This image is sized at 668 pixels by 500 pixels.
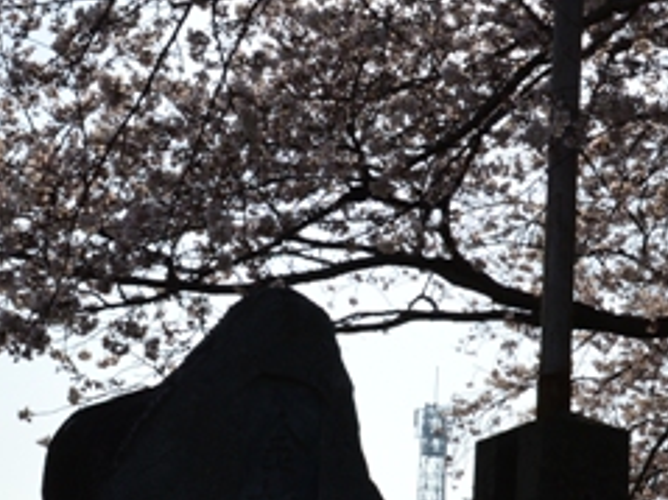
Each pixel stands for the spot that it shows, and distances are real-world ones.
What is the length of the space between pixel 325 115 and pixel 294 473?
513 cm

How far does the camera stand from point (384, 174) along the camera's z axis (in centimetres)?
893

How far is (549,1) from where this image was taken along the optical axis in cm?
974

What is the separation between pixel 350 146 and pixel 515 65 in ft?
3.87

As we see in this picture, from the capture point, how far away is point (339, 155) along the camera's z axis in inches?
357

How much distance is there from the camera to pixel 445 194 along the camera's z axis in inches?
363

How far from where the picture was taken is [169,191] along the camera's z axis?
9.14m

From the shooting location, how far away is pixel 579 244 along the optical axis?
10.6 meters

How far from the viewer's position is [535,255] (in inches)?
432

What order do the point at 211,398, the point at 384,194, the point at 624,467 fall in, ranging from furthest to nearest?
the point at 384,194
the point at 624,467
the point at 211,398

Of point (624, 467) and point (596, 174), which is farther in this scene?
point (596, 174)

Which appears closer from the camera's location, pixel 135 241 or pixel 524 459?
pixel 524 459

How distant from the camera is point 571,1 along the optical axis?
7550mm

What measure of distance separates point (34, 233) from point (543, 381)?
374cm

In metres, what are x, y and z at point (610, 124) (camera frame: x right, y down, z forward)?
(1.54, -0.70, 8.87)

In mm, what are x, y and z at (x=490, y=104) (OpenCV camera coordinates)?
(879, -812, 8968)

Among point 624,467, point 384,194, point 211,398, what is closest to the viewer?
point 211,398

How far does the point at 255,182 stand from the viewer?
920 centimetres

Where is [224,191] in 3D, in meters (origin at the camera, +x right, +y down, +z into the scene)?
(-0.62, -0.33, 9.12)

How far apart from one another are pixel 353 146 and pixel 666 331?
81.4 inches

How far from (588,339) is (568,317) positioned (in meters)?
4.24

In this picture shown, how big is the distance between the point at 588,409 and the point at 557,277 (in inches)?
174

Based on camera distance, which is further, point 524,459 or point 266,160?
point 266,160
